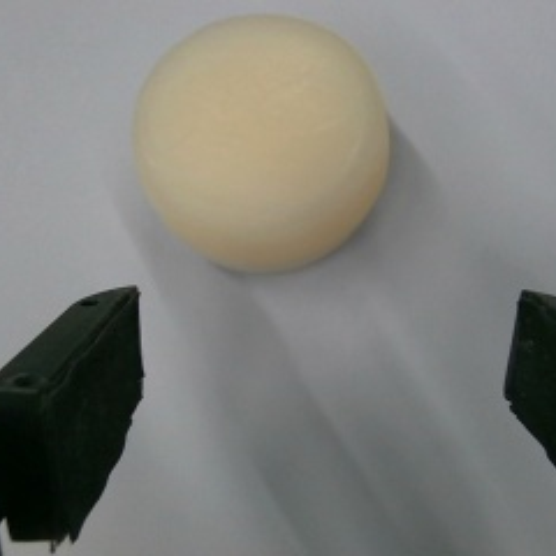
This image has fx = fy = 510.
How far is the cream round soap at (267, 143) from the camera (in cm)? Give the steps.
Actual span ≈ 6.3 cm
Endpoints: (135, 143), (388, 143)
Span in the image = 388 - 135 = 253 px
Depth = focal length · actual span / span in the image = 510 · 6.3 / 253 = 12.7 cm
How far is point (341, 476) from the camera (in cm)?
13.1
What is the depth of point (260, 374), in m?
0.140
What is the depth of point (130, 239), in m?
0.154
